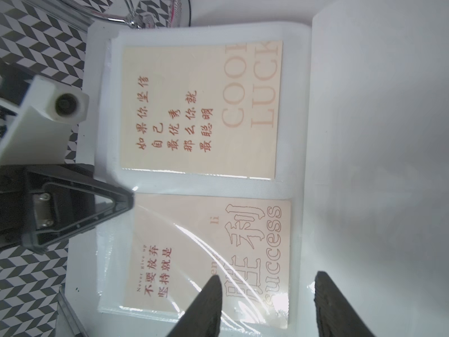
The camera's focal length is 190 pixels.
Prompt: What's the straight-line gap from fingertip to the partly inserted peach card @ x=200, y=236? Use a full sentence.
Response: The straight-line distance between the gripper tips and the partly inserted peach card @ x=200, y=236 is 0.090 m.

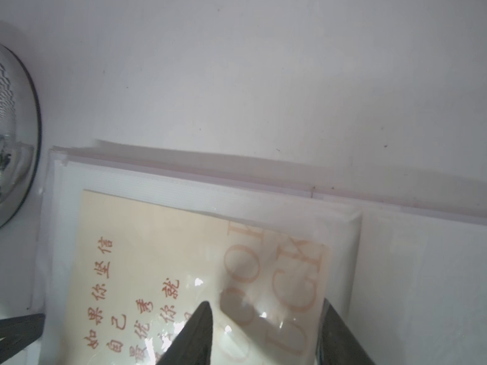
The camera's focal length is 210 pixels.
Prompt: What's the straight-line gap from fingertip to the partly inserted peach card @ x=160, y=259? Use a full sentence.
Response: The straight-line distance between the gripper tips and the partly inserted peach card @ x=160, y=259 is 0.058 m.

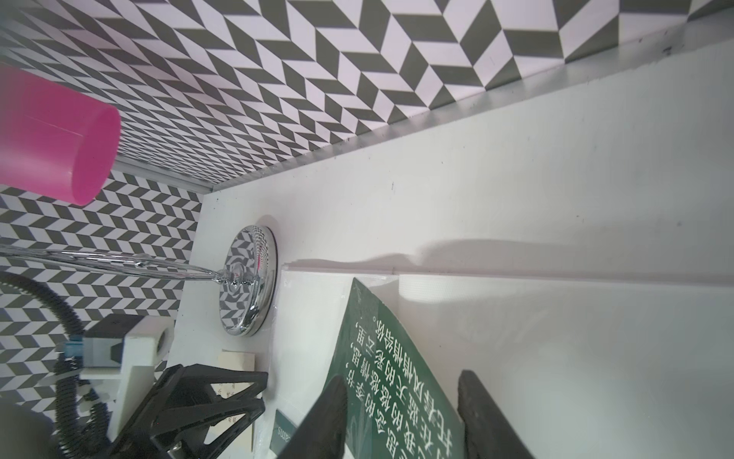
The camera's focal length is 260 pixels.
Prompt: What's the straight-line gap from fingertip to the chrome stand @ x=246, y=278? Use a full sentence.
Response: The straight-line distance between the gripper tips and the chrome stand @ x=246, y=278 is 0.306 m.

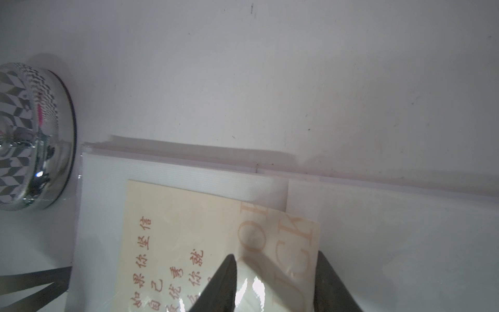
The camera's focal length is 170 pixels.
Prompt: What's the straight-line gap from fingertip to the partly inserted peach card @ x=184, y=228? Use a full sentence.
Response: The straight-line distance between the gripper tips and the partly inserted peach card @ x=184, y=228 is 0.061 m.

